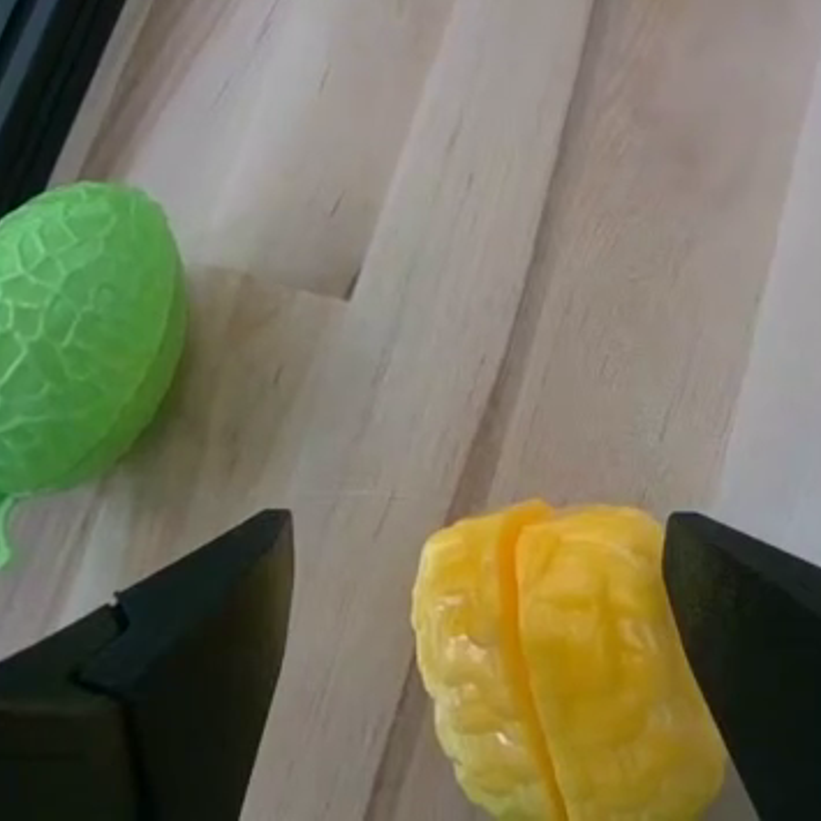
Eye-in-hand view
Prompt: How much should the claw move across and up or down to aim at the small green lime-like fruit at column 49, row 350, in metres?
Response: 0.079 left, then 0.018 up

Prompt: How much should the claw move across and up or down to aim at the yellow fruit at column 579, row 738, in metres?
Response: 0.014 right, then 0.027 down

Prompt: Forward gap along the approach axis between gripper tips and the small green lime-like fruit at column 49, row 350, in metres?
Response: 0.039

